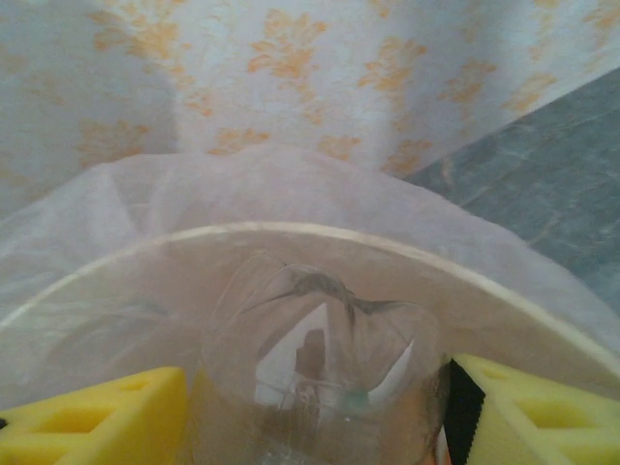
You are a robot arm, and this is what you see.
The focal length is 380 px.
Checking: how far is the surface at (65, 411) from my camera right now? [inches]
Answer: 2.8 in
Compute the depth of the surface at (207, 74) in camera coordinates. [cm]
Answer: 25.6 cm
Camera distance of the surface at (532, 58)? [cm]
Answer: 35.7 cm
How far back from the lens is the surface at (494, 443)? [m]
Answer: 0.064 m
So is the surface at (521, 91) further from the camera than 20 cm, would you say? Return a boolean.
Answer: true
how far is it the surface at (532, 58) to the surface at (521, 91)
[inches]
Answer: 1.6 in
